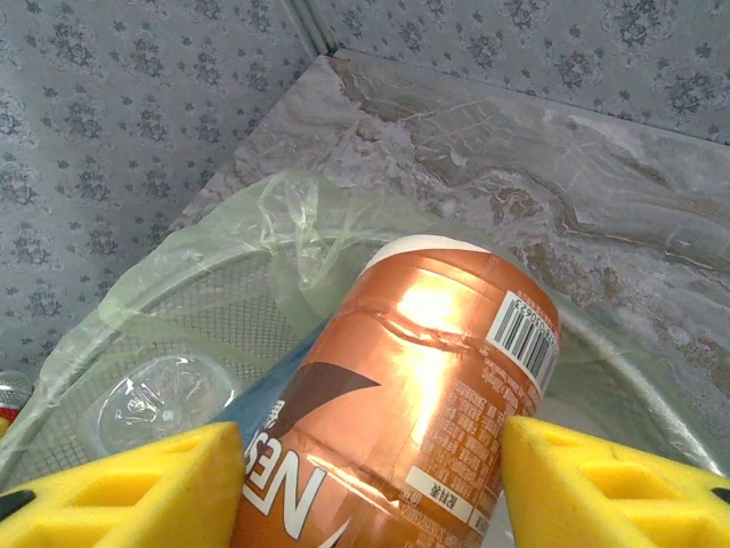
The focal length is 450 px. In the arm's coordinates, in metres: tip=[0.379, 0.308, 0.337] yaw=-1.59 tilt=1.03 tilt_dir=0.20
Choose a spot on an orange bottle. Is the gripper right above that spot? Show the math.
Orange bottle: at (421, 388)
Spot straight below the gripper: (371, 443)
Error right in the picture ~ 0.013 m
Error up in the picture ~ 0.008 m
Picture right, in the arm's axes = (cos(yaw), sin(yaw)) = (cos(-1.59), sin(-1.59)) = (-0.019, -1.000)
Picture up, in the arm's axes = (-sin(yaw), cos(yaw)) = (1.000, -0.019)
Move = error right * picture right + error up * picture up = 0.013 * (-0.019, -1.000) + 0.008 * (1.000, -0.019) = (0.008, -0.013) m
Goal = tip + move = (0.379, 0.308) + (0.008, -0.013) = (0.387, 0.295) m
Length of the move = sqrt(0.008**2 + (-0.013)**2) = 0.015 m
Lined up (within 0.02 m)? 0.015 < 0.02, so yes
